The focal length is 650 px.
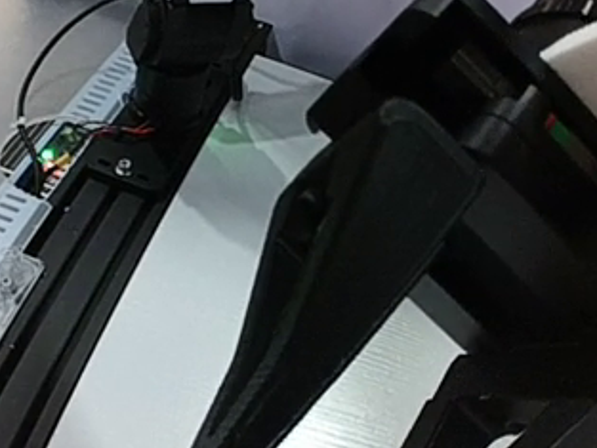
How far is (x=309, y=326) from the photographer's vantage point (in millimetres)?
103

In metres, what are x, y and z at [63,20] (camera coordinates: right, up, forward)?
(-0.251, 0.216, 0.643)

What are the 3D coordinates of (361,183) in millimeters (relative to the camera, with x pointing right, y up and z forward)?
(10, 6, 102)

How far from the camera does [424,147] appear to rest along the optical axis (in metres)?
0.101

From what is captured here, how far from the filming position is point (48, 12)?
64.7cm

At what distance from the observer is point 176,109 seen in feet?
1.746

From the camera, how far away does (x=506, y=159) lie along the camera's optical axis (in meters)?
0.104

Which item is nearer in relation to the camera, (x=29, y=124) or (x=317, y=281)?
(x=317, y=281)

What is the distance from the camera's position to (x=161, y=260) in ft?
1.556

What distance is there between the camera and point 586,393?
0.108 meters

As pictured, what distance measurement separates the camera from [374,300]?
103mm

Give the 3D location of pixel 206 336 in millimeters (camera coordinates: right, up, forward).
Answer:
(-63, -77, 441)

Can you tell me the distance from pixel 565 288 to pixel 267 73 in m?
0.591

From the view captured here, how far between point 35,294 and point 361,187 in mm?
376

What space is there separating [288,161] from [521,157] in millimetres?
485

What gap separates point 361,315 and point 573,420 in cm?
4.4

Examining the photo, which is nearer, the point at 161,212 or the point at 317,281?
the point at 317,281

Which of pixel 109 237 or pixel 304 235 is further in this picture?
pixel 109 237

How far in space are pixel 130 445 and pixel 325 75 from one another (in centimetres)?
48.5

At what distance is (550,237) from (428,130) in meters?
0.028

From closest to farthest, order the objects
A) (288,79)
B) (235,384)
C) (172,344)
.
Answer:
1. (235,384)
2. (172,344)
3. (288,79)

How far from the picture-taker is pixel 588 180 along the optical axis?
108mm

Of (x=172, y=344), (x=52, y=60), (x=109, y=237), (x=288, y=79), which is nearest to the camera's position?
(x=172, y=344)
